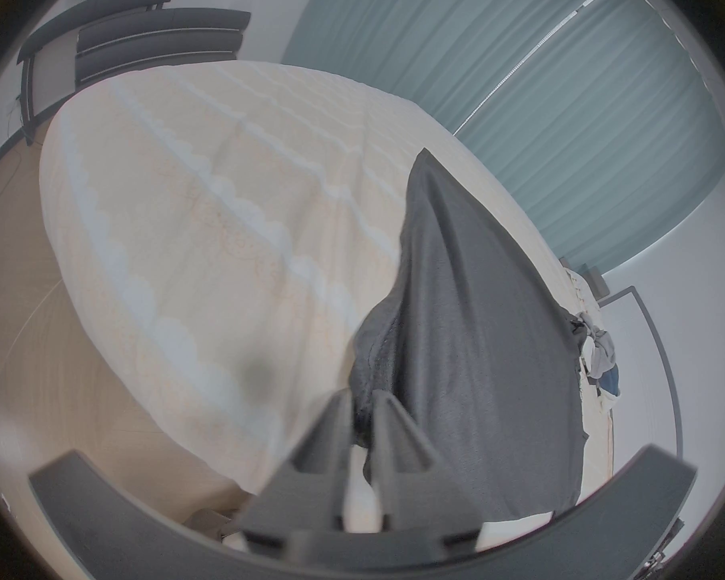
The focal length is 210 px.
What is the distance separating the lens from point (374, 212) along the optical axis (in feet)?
0.583

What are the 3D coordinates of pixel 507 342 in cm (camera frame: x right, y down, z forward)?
(15.0, 5.5, 18.6)

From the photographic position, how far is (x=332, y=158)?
0.184 m

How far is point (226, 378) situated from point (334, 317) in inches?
2.43

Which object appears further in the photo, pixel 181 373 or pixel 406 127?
pixel 406 127

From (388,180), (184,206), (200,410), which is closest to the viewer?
(200,410)

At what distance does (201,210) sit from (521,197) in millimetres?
1764

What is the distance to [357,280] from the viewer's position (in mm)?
134

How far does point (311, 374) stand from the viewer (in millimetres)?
94

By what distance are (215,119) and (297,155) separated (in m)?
0.092

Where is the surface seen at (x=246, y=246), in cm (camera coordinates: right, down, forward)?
(-6.4, -2.4, 10.4)

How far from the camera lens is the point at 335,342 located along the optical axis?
108 millimetres

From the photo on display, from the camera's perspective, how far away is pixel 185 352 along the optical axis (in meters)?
0.072

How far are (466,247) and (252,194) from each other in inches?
8.38

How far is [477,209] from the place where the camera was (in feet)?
0.997

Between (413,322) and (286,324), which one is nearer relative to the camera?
(286,324)

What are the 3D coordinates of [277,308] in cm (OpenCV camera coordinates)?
(-4.3, 0.9, 9.9)

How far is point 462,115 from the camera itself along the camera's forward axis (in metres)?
1.042

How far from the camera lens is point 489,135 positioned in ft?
3.425

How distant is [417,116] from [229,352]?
0.978 m

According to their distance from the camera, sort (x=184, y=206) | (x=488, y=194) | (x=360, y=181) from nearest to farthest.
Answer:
(x=184, y=206) < (x=360, y=181) < (x=488, y=194)

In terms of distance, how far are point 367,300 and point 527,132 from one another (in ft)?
5.473

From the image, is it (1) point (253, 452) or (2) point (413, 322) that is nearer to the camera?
(1) point (253, 452)
